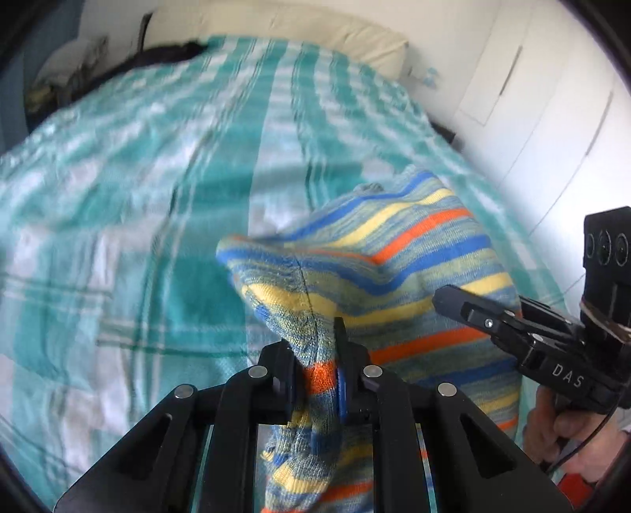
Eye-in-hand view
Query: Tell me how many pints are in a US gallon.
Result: Eight pints
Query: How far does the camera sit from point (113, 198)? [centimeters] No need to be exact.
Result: 23 cm
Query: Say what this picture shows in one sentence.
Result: A black gripper is holding a striped knitted item above a bed with a green and white plaid cover.
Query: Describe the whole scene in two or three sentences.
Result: In a bedroom with white cupboards along the right side, a gripper grasps a knitted piece striped in blue, yellow and orange. Behind it is a bed with a green and white plaid cover and a cream headboard. Part of a person's hand and another black device can be seen at the right.
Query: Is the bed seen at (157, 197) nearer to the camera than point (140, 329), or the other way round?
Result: point (140, 329)
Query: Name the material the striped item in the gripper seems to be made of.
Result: Knitted fabric
